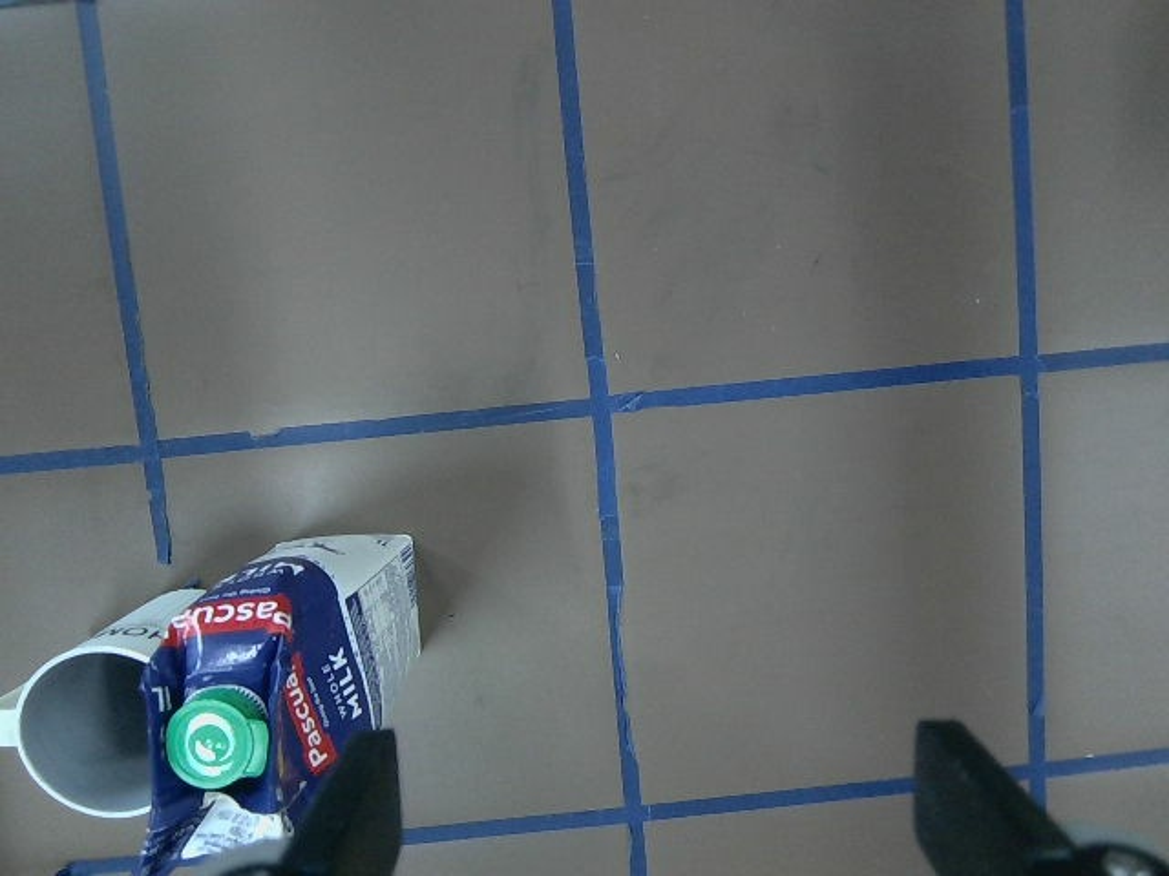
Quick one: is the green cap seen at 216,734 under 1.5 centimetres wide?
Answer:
no
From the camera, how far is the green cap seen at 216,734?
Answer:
0.283 metres, roughly.
